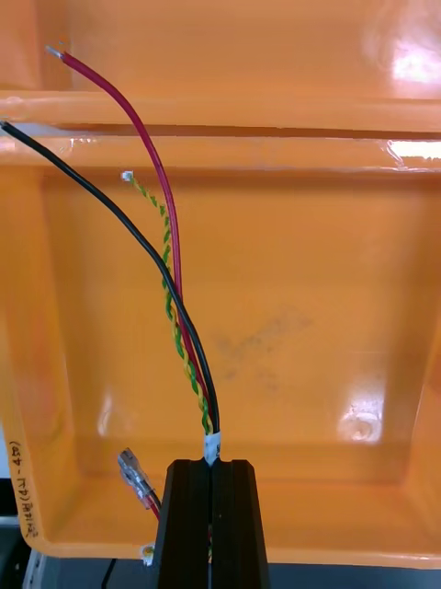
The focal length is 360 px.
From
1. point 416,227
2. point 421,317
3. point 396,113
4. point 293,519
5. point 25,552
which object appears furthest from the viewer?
point 25,552

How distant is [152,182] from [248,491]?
8.27 inches

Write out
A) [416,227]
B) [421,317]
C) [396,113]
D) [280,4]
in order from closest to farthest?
[396,113]
[280,4]
[416,227]
[421,317]

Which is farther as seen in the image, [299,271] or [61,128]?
[299,271]

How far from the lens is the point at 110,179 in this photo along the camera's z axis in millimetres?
255

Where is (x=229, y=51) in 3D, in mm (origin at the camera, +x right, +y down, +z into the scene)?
(11, -154, 228)

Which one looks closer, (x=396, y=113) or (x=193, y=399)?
(x=396, y=113)

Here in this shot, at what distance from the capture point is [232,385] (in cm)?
30.4

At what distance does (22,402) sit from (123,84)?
0.726 feet

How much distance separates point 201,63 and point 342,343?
22.6cm

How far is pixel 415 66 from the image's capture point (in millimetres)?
230

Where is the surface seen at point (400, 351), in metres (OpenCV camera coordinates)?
(0.152, 0.046, 0.291)

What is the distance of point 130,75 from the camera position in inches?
9.20

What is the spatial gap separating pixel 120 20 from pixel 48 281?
0.181 metres

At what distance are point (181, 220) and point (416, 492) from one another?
12.01 inches

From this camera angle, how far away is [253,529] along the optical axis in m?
0.081

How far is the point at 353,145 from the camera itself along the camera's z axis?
0.186m

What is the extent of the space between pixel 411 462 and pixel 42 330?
0.331 m

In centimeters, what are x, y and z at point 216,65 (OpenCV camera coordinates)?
(0.2, -14.7, 23.1)

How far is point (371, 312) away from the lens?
282mm

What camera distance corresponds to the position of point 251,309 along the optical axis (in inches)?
11.13

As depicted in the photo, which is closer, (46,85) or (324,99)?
(324,99)

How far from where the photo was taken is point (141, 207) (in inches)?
10.25
